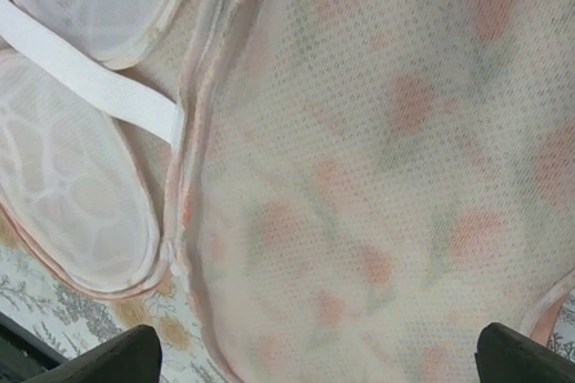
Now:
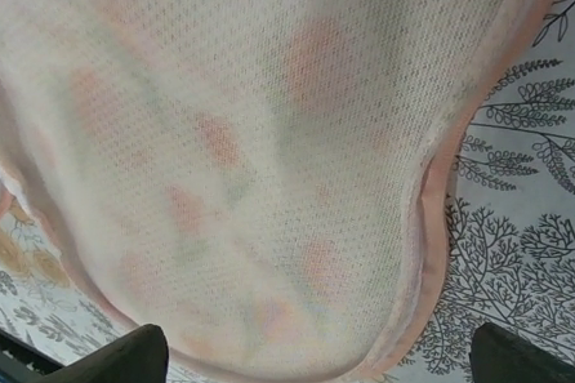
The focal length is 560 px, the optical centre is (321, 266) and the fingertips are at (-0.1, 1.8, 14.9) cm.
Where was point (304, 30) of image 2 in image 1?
[471, 215]
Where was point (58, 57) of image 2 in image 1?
[262, 192]
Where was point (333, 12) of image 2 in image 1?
[496, 210]
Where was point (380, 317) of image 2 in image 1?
out of view
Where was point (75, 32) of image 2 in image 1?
[285, 181]
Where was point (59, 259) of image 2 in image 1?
[195, 329]
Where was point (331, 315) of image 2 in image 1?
out of view
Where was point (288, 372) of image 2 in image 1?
out of view
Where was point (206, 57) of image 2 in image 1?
[387, 215]
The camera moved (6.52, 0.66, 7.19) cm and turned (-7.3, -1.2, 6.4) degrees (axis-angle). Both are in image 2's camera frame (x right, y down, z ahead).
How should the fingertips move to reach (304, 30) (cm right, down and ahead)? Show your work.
Match in image 1: (471, 215)
Lens distortion: small
Without the rotation = (471, 215) rotated by (7.3, 1.2, -6.4) degrees = (476, 124)
Disparity in x = 476 - 304 = 172 px
Pixels from centre = 476 - 321 = 155 px
Depth = (focal length * move right - pixels from centre * move ahead) / disparity = (560 * 6.52 - 155 * 7.19) / 172 = (3651.2 - 1114.45) / 172 = 2536.75 / 172 = 14.7 cm
Right of the camera = (x - centre x) * depth / focal length = (304 - 321) * 14.7 / 560 = -0.4 cm
Down from the camera = (y - centre y) * depth / focal length = (30 - 266) * 14.7 / 560 = -6.2 cm
From the fingertips = (right, down, depth) - fingertips = (-0.4, -6.2, 14.7) - (-0.1, 1.8, 14.9) = (-0.3, -8.0, -0.2) cm
Would the fingertips close on that exact spot? no
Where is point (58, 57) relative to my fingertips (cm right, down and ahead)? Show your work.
Match in image 1: (262, 192)
Lens distortion: small
Without the rotation = (262, 192) rotated by (7.3, 1.2, -6.4) degrees = (260, 125)
Disparity in x = 260 - 58 = 202 px
Pixels from centre = 260 - 321 = -61 px
Depth = (focal length * move right - pixels from centre * move ahead) / disparity = (560 * 6.52 - (-61) * 7.19) / 202 = (3651.2 - (-438.59)) / 202 = 4089.79 / 202 = 20.2 cm
Right of the camera = (x - centre x) * depth / focal length = (58 - 321) * 20.2 / 560 = -9.5 cm
Down from the camera = (y - centre y) * depth / focal length = (57 - 266) * 20.2 / 560 = -7.5 cm
From the fingertips = (right, down, depth) - fingertips = (-9.5, -7.5, 20.2) - (-0.1, 1.8, 14.9) = (-9.4, -9.3, 5.3) cm
Would the fingertips close on that exact spot? no
